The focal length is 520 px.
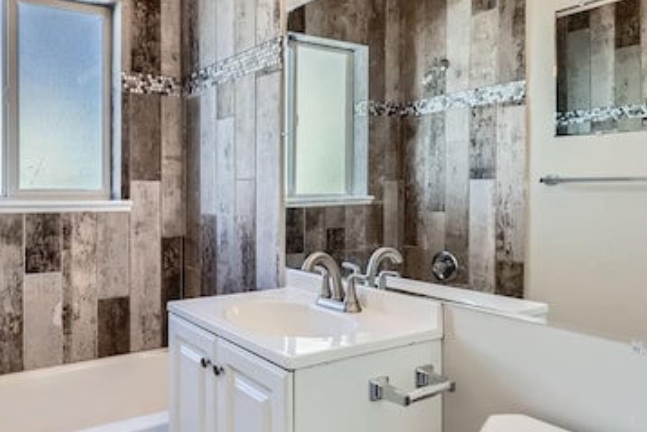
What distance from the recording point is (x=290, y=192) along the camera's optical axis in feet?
6.69

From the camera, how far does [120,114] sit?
96.8 inches

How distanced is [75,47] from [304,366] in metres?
2.11

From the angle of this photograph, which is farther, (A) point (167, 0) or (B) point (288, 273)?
(A) point (167, 0)

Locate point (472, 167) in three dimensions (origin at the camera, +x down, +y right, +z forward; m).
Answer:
(-0.14, 0.39, 1.52)

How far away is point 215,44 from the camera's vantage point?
2377 mm

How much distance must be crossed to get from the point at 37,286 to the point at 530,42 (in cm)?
216

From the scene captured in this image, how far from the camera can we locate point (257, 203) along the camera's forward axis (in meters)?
2.18

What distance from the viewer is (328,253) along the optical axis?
1.87 meters

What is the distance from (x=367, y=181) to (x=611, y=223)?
0.70 meters

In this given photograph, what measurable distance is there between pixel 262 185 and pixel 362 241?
0.56m

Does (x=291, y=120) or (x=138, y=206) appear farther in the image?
(x=138, y=206)

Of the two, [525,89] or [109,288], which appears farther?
[109,288]

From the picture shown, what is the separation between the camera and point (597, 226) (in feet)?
4.28

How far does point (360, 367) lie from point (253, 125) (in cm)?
119

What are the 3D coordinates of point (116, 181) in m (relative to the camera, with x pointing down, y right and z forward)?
(-0.18, -1.07, 2.50)

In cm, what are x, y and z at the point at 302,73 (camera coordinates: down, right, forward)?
(-55, -9, 197)

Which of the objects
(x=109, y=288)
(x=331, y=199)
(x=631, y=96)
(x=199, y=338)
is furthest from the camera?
(x=109, y=288)

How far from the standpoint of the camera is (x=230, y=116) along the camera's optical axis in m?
2.31

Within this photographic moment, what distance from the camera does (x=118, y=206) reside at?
2442 mm

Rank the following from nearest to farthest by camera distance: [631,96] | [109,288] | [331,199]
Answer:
[631,96], [331,199], [109,288]

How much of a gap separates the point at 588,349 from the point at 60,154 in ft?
7.53

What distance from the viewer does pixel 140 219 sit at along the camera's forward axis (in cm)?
255
